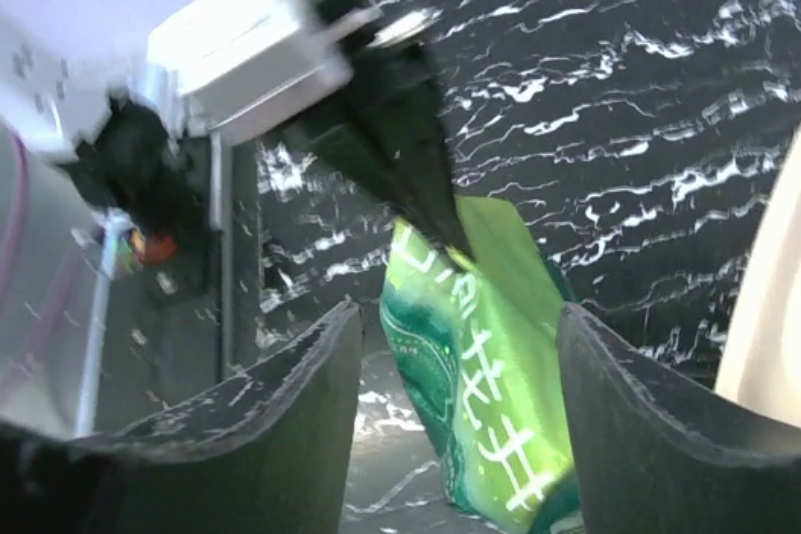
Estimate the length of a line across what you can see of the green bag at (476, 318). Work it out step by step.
Real span ≈ 16.0 cm
Edge pixels: (469, 198), (488, 520)
Span in the image = √((488 - 469)² + (520 - 198)²) = 323 px
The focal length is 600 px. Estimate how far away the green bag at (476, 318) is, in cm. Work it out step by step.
Depth = focal length × real span / span in the image = 600 × 16.0 / 323 = 29.7 cm
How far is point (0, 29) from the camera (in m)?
0.413
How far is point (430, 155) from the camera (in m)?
0.259
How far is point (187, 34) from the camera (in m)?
0.164
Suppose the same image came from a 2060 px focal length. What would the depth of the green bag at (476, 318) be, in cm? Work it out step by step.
Depth = focal length × real span / span in the image = 2060 × 16.0 / 323 = 102.0 cm
